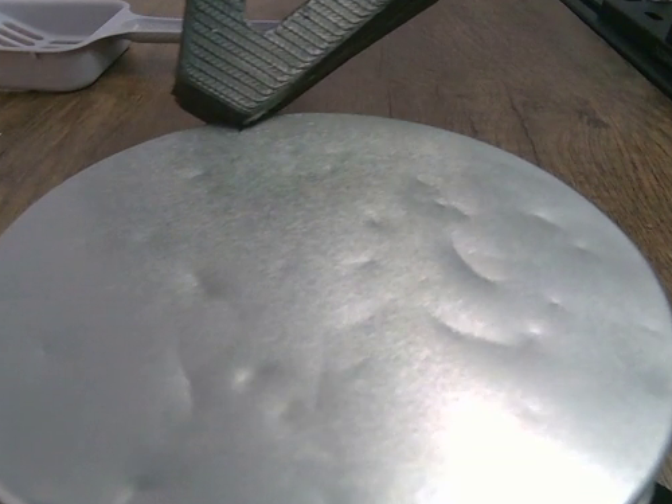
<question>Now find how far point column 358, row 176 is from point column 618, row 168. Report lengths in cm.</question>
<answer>17.2 cm</answer>
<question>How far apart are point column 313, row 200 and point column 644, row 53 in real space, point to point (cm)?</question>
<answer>30.2 cm</answer>
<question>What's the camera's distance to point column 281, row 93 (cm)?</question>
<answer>9.1 cm</answer>
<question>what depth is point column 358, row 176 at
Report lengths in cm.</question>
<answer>7.8 cm</answer>
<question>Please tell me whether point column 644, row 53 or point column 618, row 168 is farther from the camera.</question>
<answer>point column 644, row 53</answer>
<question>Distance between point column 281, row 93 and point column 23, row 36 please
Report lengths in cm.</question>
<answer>29.9 cm</answer>
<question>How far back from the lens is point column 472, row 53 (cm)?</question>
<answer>30.8 cm</answer>
